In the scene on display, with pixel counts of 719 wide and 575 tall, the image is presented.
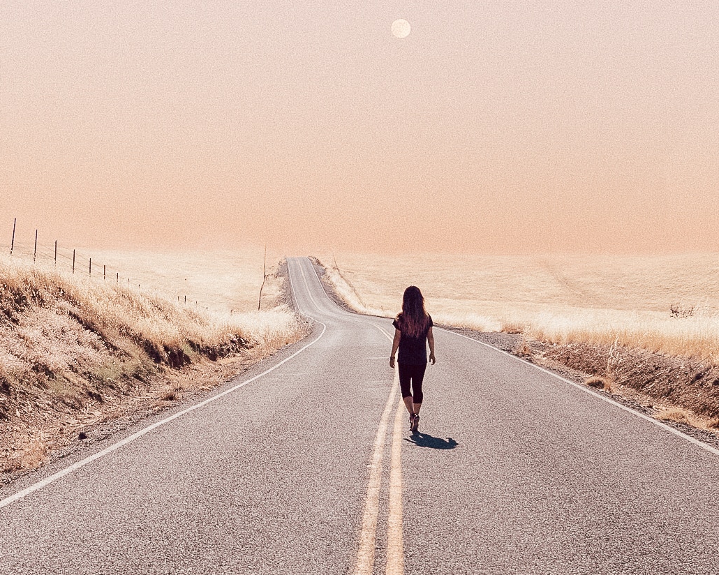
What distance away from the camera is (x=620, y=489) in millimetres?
10395

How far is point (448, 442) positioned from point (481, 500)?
380 centimetres

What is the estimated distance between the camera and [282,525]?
8.63 meters

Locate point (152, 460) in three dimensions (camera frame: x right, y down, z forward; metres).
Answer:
(-2.44, 2.01, 11.92)

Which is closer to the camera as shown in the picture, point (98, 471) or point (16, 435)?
point (98, 471)

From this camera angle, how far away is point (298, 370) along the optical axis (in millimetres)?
25841

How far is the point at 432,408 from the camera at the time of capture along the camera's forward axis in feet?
57.9

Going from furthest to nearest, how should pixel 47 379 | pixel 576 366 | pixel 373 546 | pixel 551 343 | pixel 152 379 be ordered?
pixel 551 343 → pixel 576 366 → pixel 152 379 → pixel 47 379 → pixel 373 546

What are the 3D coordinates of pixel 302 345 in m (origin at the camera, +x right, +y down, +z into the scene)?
(-2.24, 2.16, 38.94)

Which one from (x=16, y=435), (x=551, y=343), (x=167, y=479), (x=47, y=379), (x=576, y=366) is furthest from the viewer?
(x=551, y=343)

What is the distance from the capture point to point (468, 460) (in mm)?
12089

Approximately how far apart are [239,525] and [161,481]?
7.47 feet

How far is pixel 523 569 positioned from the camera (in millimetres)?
7335

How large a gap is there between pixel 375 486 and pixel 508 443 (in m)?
3.53

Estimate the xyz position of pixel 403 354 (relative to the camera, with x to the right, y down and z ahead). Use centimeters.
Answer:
(62, 99, 1545)

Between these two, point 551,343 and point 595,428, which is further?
point 551,343

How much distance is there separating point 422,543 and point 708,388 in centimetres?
1255

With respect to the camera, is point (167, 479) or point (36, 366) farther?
point (36, 366)

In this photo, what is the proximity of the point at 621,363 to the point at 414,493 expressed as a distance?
16361mm

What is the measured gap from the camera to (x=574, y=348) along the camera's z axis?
30811 millimetres

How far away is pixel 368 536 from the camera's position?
8229 mm

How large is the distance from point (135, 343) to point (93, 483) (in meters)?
14.5

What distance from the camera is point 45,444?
13836 mm
